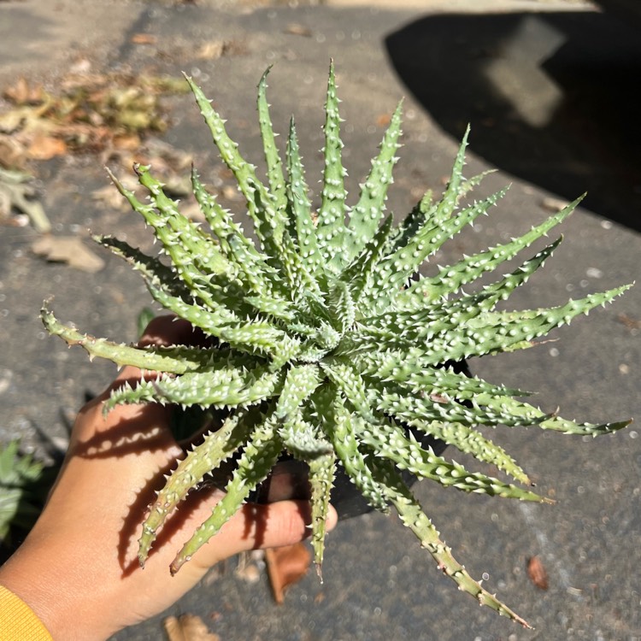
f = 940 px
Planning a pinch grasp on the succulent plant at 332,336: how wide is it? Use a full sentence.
Edge to edge, the succulent plant at 332,336 spans 0.220 m.

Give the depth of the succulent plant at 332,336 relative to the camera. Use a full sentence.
The camera sees the succulent plant at 332,336 at a depth of 0.374 m.

